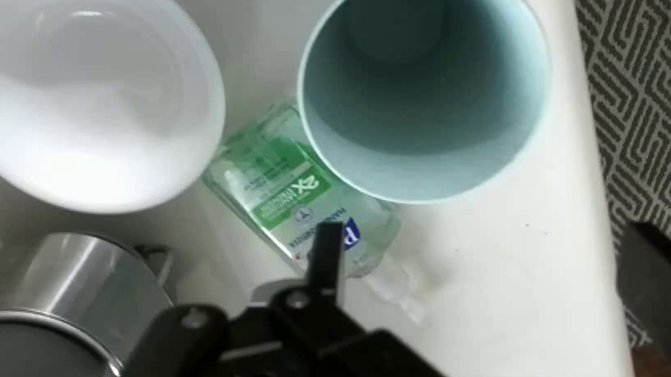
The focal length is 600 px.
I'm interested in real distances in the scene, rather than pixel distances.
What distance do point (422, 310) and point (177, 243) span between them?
0.542ft

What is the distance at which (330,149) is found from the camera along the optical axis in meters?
0.218

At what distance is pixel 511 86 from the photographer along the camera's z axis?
0.231 m

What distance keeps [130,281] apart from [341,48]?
165 millimetres

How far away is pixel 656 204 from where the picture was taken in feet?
4.652

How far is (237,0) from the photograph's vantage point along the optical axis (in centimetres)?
31.9

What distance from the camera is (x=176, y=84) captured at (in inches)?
13.06

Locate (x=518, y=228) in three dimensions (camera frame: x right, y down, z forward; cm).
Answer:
(11.7, 2.6, 38.1)

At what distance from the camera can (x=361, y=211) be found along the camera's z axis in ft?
1.106

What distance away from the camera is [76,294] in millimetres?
297

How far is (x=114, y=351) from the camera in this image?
292mm

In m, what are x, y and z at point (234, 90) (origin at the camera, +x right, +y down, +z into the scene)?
(-0.056, -0.055, 0.342)

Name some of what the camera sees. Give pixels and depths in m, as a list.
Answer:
- white bowl (81, 81): 0.337 m
- grey cup (426, 86): 0.303 m
- sanitizer bottle (302, 188): 0.329 m

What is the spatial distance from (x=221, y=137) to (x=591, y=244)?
9.60 inches

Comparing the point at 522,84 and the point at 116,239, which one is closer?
the point at 522,84

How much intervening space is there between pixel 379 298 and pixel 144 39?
211mm

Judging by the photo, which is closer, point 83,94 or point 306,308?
point 306,308
